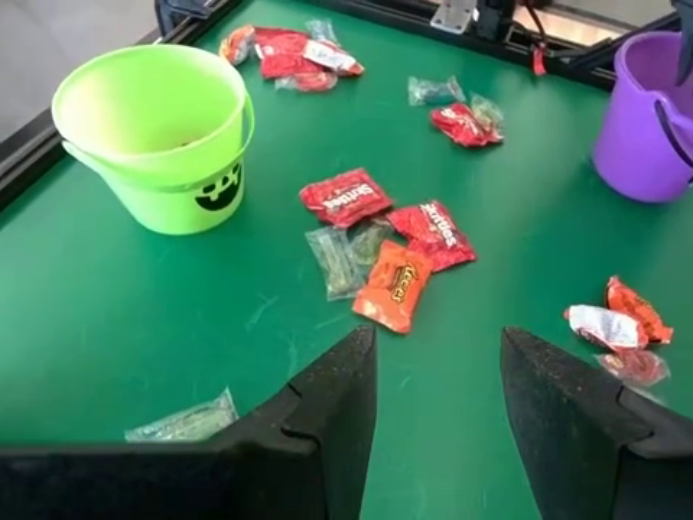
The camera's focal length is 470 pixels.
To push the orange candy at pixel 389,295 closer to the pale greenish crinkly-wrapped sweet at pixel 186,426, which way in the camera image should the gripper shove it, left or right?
left

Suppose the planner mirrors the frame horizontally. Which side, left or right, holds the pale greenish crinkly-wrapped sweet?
right

